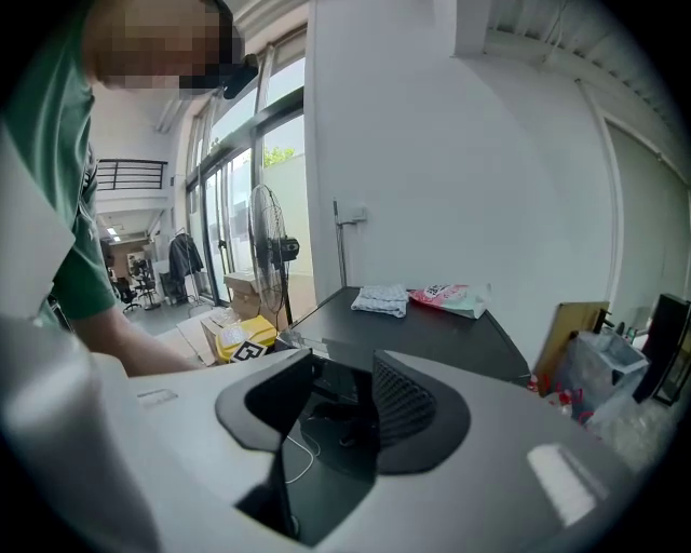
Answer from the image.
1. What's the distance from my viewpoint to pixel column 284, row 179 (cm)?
Its depth is about 148.3 centimeters.
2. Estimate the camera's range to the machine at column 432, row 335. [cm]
Approximately 34.4 centimeters.
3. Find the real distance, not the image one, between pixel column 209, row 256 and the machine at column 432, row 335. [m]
Somewhere around 3.352 meters.
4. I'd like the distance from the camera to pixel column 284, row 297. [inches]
41.9 inches from the camera.
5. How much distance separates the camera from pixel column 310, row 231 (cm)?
Roughly 110.5 centimeters from the viewpoint.
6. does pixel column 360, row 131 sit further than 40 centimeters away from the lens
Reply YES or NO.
YES
